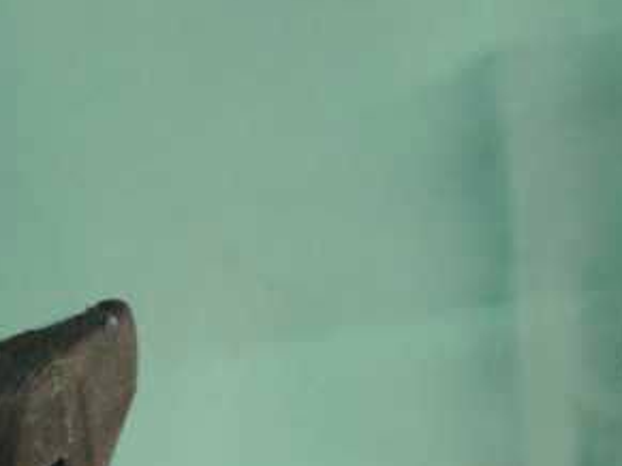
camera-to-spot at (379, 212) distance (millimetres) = 395
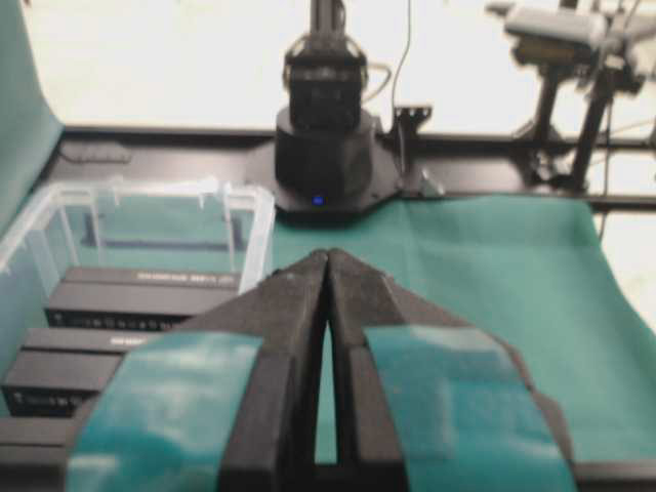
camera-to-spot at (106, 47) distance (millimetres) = 3136
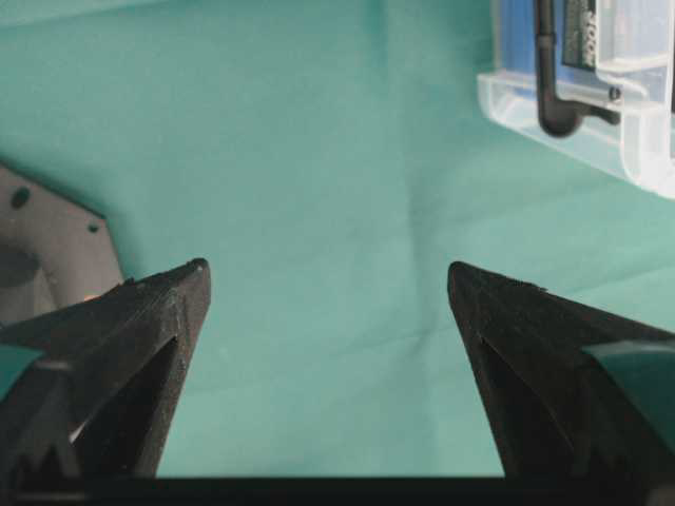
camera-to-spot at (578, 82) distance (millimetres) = 325
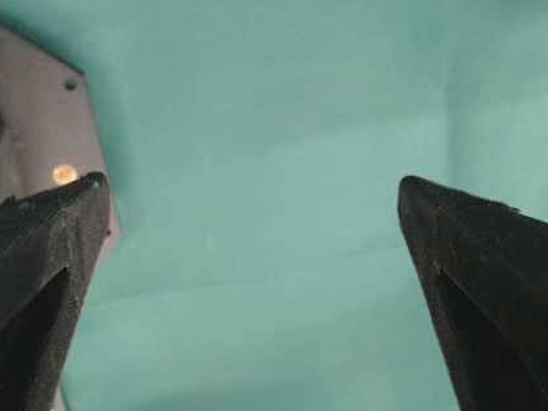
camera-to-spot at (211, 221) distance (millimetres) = 444
